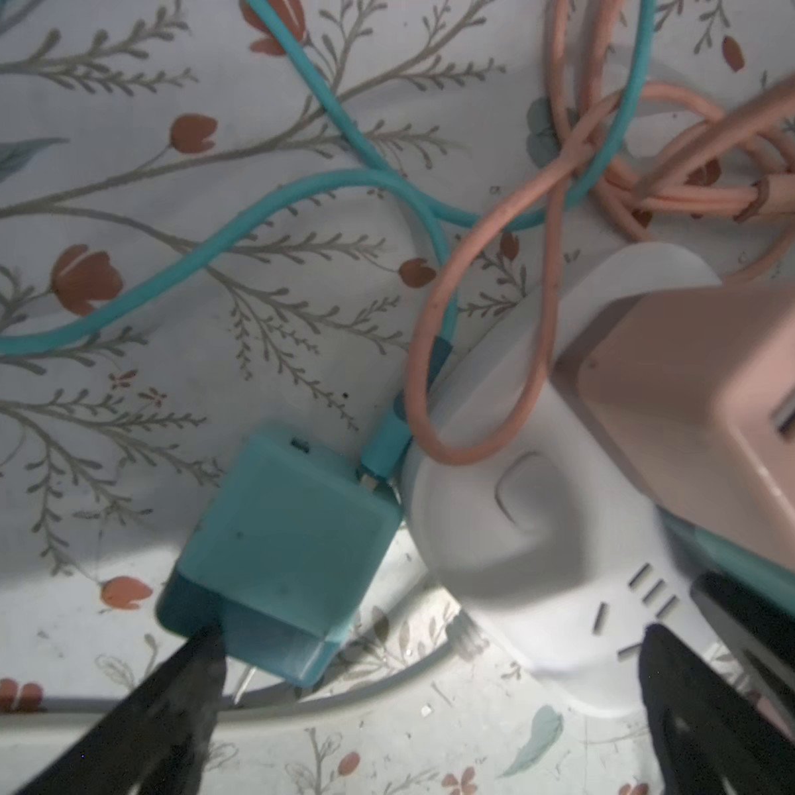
Question: If you edit the photo so the white rounded plastic socket block located at (542, 539) and the teal cube-shaped plug located at (277, 564) trade places, would the teal cube-shaped plug located at (277, 564) then be on the left or right of the white rounded plastic socket block located at (542, 539)?
Answer: right

Question: Would choosing the teal cube-shaped plug located at (277, 564) be an error if the request was for whichever of the teal cube-shaped plug located at (277, 564) and the white rounded plastic socket block located at (542, 539) is further right in the image?
Answer: yes

